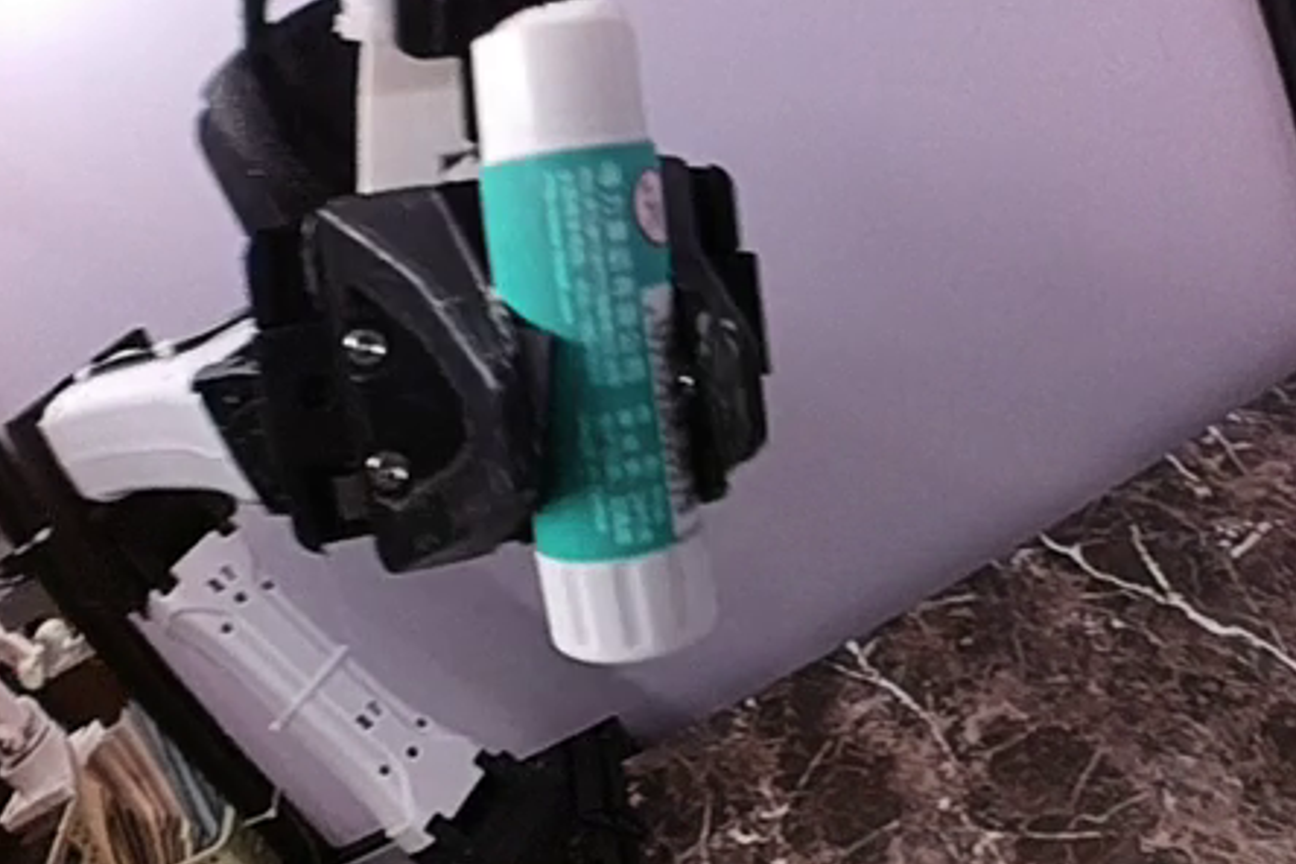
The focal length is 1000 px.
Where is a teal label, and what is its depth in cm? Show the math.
Position in the image: (579, 252)
Edges: (566, 151), (617, 560)
Size in the image = √((617 − 566)² + (560 − 151)²) = 412 px
Physical size ≈ 5.1 cm
Depth = focal length × physical size / size in the image = 1000 × 5.1 / 412 = 12.4 cm
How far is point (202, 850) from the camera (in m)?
0.664
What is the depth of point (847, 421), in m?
0.700
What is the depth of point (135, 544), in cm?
42.0
